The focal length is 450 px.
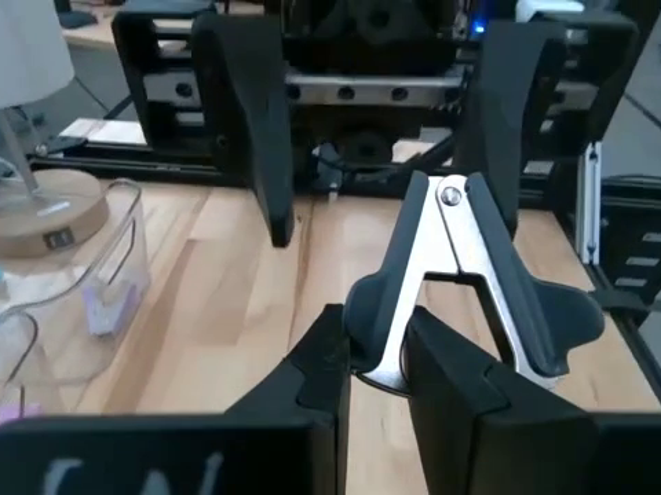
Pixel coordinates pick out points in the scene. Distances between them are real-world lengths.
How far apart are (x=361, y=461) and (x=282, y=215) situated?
28.7 cm

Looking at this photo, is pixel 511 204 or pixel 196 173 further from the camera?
pixel 196 173

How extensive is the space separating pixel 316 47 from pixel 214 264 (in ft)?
1.30

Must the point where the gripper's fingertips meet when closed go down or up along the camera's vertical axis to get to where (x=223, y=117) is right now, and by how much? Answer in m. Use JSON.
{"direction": "up", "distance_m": 0.063}

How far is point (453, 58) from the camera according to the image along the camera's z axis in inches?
6.27

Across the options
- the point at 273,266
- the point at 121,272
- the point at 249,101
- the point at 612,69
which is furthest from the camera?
the point at 273,266

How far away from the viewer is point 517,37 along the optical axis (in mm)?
135

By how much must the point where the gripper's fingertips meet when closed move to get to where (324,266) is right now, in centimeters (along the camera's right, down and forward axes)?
(-1.9, 0.2, 41.3)

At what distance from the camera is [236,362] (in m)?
0.41

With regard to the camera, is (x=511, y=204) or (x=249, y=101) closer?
(x=511, y=204)

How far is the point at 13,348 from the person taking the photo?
0.40 metres

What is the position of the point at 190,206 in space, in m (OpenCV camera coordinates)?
(-0.191, -0.056, 0.616)

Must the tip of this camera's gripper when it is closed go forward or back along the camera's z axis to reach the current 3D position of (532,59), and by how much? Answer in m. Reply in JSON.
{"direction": "forward", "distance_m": 0.025}

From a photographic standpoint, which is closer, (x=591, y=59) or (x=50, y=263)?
(x=591, y=59)

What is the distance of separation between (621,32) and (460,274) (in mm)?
114

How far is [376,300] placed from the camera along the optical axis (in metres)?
0.10

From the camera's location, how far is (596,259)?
54.2 cm

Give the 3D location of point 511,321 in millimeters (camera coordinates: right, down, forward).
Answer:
(39, 16, 95)

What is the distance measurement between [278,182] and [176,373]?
1.105 ft

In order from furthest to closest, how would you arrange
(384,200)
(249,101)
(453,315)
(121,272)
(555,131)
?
(384,200) → (453,315) → (121,272) → (555,131) → (249,101)

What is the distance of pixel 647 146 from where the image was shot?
270.9cm

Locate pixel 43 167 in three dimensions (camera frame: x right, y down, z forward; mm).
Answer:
(-428, -120, 669)

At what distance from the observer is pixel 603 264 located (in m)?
0.66

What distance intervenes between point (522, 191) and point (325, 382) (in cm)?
63.9

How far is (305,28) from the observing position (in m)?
0.16

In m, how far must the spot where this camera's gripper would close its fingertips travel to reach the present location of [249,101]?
0.07

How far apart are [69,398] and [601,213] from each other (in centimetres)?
66.5
